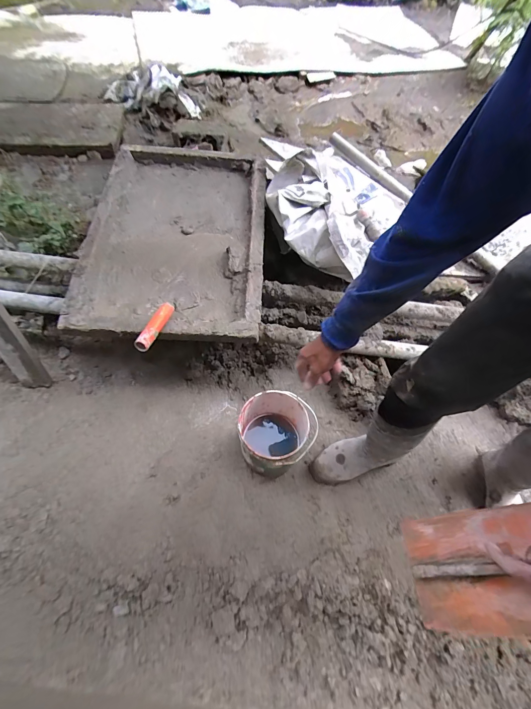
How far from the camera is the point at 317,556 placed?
81.4 centimetres

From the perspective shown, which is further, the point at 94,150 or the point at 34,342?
the point at 94,150

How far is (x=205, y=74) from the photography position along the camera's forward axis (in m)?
2.03

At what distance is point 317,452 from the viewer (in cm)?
94.1

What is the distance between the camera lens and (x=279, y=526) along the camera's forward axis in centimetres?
84.2

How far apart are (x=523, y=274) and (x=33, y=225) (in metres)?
1.45

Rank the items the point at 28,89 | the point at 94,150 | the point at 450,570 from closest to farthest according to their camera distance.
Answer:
the point at 450,570
the point at 94,150
the point at 28,89

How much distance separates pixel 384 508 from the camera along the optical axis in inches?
34.05

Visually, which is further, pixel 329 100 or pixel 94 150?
pixel 329 100

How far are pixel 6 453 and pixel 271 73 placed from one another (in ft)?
8.45

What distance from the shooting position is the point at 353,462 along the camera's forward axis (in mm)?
856

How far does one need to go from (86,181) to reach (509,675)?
2305 mm

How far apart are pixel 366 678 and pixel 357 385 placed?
0.70 metres

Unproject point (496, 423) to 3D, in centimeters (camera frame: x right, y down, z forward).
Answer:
(72.9, 21.7, 101.6)

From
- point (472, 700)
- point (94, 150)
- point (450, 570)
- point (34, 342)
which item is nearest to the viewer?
point (450, 570)

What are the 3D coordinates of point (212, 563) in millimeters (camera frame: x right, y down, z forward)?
(-133, 528, 812)

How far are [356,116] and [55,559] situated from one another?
2.54 m

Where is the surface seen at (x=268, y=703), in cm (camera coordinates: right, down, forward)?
(0.6, 77.9, 71.7)

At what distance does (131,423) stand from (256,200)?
0.79 meters

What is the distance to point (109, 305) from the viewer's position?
0.85 metres

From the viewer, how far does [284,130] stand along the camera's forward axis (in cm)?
187.1

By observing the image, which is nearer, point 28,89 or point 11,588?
point 11,588

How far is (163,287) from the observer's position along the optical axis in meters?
0.90
